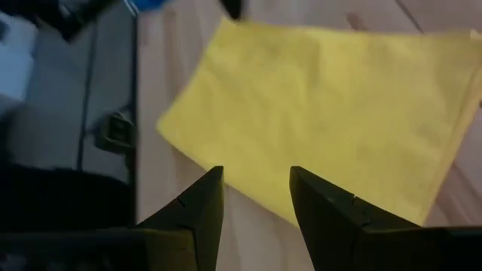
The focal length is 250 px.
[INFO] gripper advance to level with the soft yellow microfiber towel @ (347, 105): 129 mm
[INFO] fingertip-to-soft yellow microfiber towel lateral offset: Right 90 mm
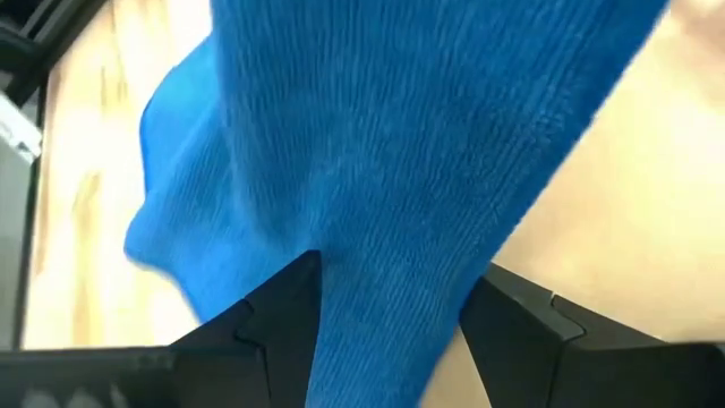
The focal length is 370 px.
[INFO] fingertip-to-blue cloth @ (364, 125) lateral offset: Left 10 mm
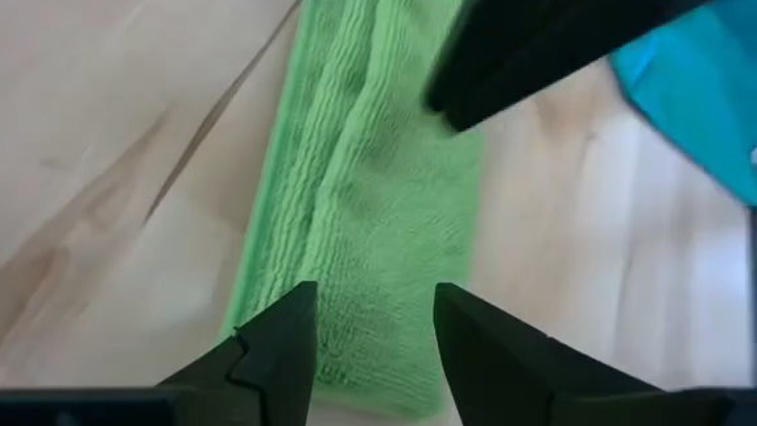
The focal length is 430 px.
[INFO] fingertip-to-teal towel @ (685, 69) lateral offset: Right 255 mm
